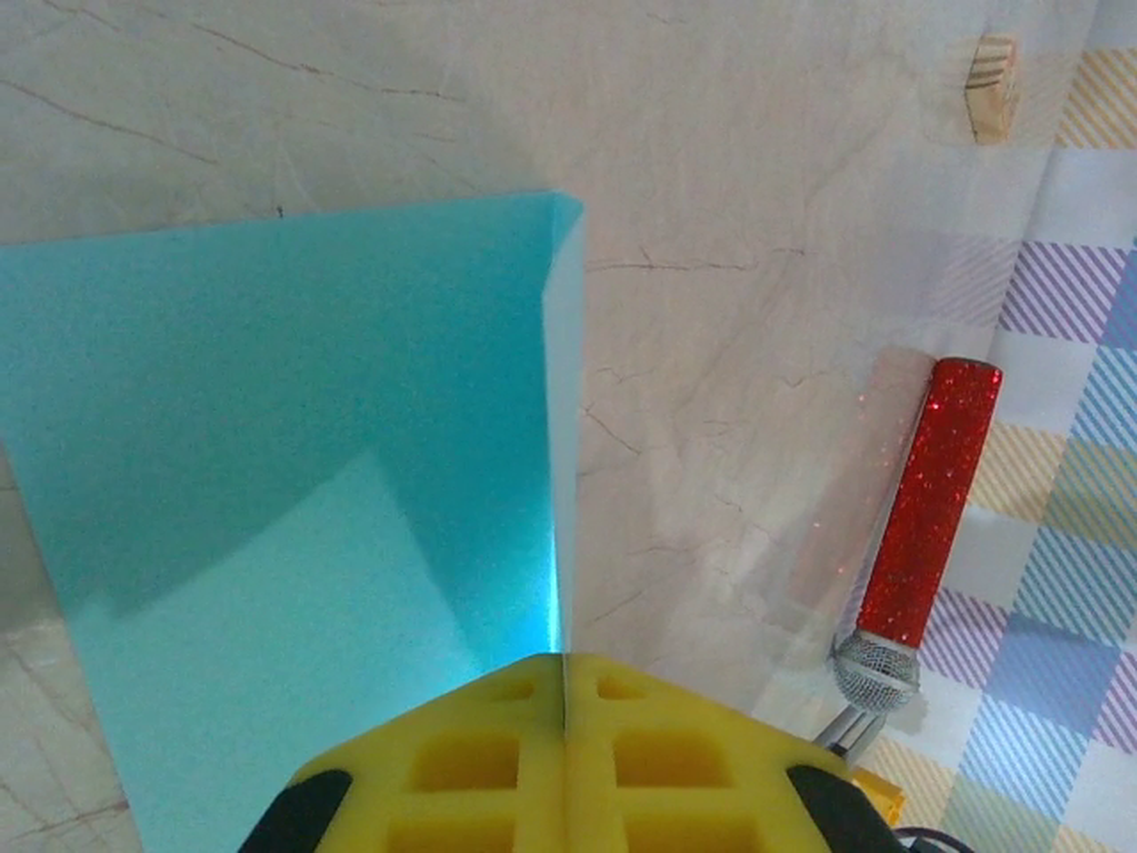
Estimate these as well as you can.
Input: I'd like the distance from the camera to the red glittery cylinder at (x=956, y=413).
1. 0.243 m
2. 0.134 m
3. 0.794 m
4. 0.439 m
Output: 4. 0.439 m
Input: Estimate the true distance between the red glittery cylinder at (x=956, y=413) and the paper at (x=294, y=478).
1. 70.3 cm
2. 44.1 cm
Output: 2. 44.1 cm
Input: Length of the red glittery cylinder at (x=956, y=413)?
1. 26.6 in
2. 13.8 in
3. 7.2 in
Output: 3. 7.2 in
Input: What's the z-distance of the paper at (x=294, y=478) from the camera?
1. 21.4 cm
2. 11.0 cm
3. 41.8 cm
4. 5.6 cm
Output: 2. 11.0 cm
